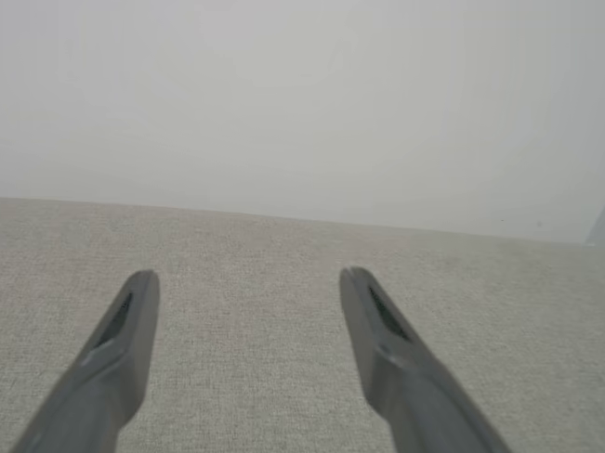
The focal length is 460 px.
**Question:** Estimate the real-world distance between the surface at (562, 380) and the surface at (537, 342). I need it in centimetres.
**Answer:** 3.7 centimetres

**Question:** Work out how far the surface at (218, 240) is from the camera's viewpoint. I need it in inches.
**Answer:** 16.5 inches

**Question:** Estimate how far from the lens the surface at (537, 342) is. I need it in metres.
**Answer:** 0.361 metres

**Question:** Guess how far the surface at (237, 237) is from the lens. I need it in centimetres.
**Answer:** 43.3 centimetres

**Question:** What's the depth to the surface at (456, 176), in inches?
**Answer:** 29.0 inches

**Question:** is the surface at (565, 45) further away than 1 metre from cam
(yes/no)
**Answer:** no

